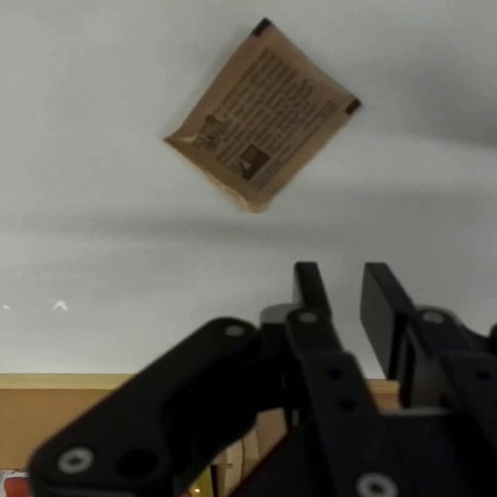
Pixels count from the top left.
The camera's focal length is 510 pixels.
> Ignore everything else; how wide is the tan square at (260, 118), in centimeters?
5.9 centimeters
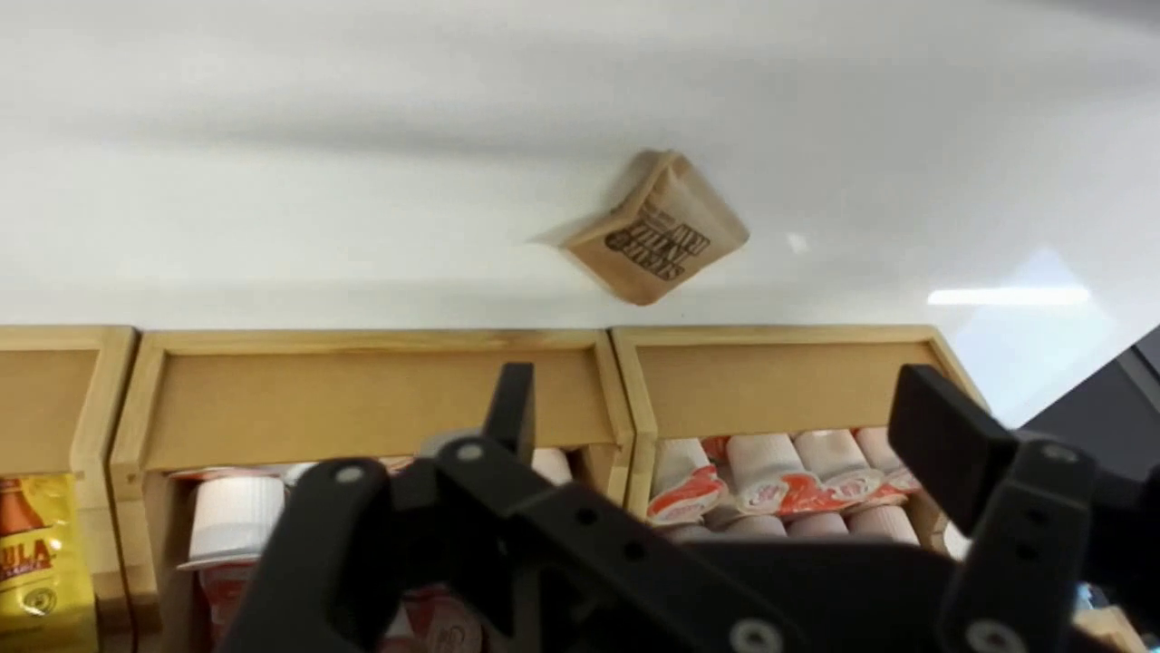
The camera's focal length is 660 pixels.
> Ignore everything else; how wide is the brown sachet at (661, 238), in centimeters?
5.0 centimeters
